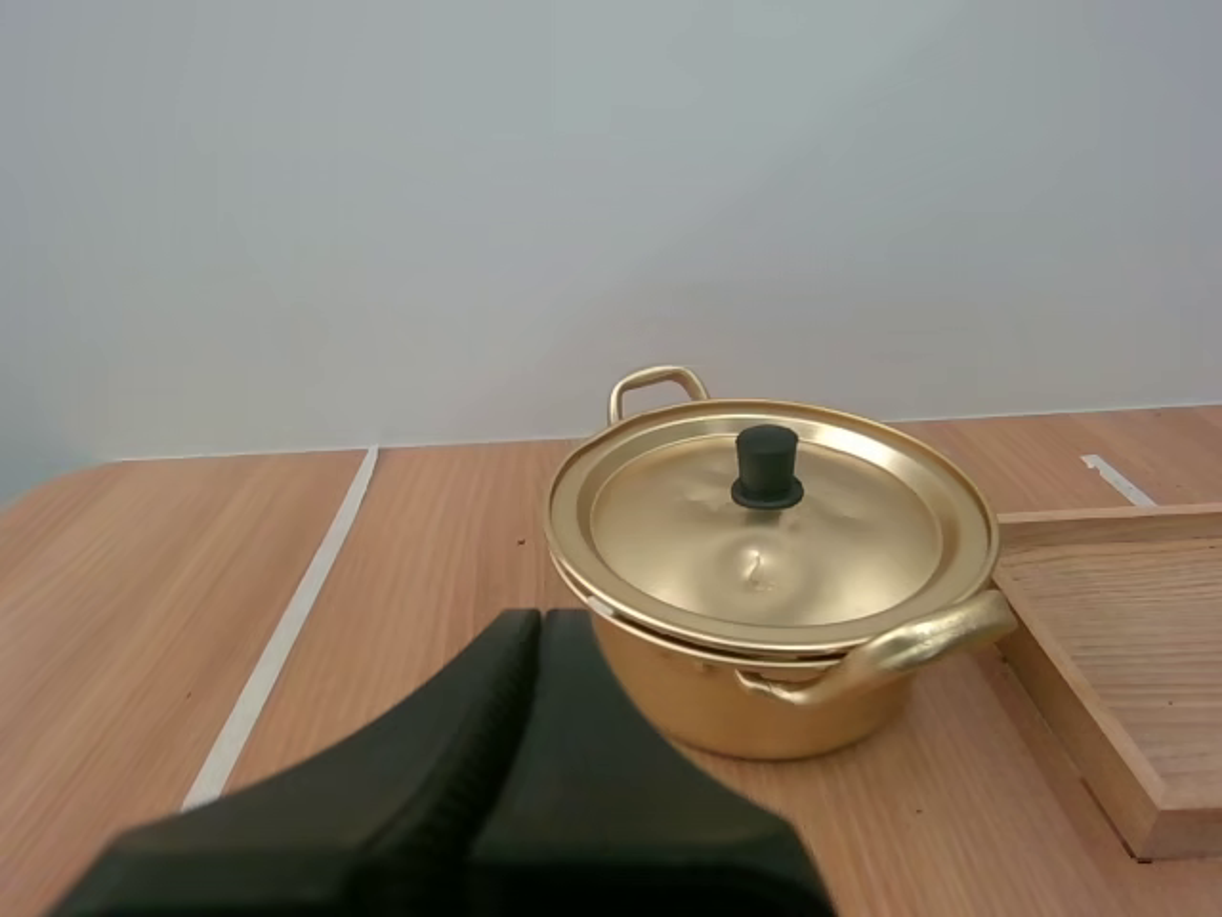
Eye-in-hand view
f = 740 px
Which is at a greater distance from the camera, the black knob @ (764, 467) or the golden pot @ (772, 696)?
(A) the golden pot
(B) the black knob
B
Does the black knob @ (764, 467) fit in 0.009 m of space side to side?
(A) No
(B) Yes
A
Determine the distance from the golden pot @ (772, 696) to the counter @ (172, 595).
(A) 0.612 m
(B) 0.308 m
B
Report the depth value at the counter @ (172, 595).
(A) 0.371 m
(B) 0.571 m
A
